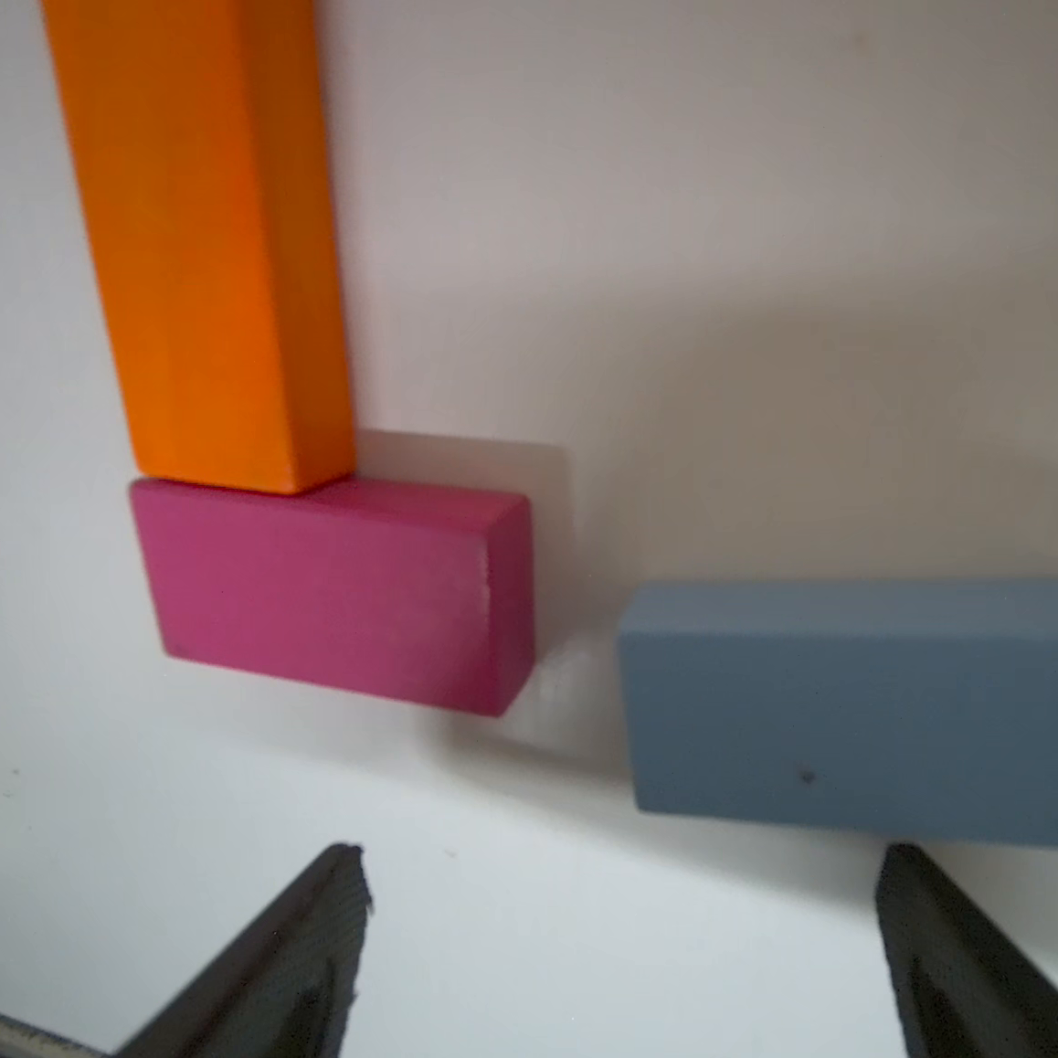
Let me know the length of the magenta block seen at <327, 595>.

~6.3 cm

Can the hand, opened 6 cm, get around the magenta block seen at <327, 595>? Reply YES or NO.

YES

Tell me the distance from the camera to the grey-blue block seen at <877, 712>.

~7.6 cm

How distant is the grey-blue block seen at <877, 712> from the magenta block seen at <327, 595>?

~7.8 cm

